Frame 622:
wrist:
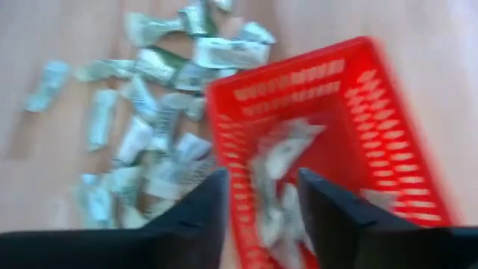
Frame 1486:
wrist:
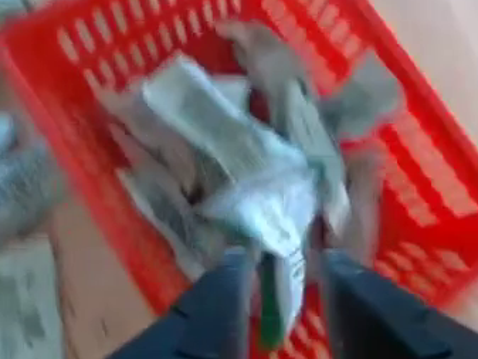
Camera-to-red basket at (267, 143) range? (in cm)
About 15.9 cm
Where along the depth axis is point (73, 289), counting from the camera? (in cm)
About 19.1 cm
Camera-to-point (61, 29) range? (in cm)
About 15.8 cm
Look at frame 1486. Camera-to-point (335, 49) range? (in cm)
About 17.8 cm
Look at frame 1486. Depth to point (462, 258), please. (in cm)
About 15.6 cm
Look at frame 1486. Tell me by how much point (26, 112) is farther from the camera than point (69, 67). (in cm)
About 3.2 cm
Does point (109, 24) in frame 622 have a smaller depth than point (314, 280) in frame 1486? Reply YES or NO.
NO
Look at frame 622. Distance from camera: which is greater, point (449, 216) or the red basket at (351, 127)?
The red basket at (351, 127)
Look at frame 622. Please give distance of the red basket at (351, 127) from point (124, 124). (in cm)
About 20.6 cm
